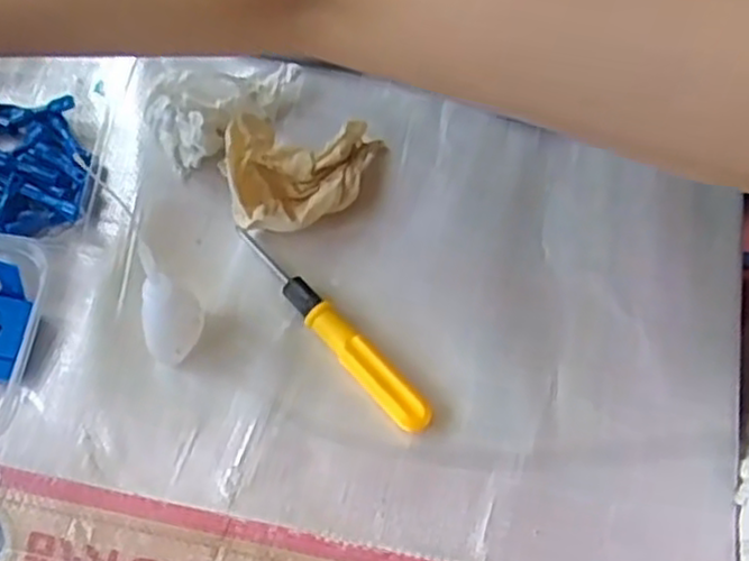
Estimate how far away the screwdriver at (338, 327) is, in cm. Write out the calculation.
Edges: (236, 226), (425, 428)
Real span parallel to the image plane ≈ 14.2 cm
Apparent span = √((425 - 236)² + (428 - 226)²) = 277 px
Focal length ≈ 800 px
Distance = focal length × real span / apparent span = 800 × 14.2 / 277 = 41.0 cm
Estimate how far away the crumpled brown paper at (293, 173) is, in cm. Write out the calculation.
Edges: (224, 149), (386, 149)
Real span parallel to the image plane ≈ 8.7 cm
Apparent span = 386 - 224 = 162 px
Distance = focal length × real span / apparent span = 800 × 8.7 / 162 = 43.0 cm
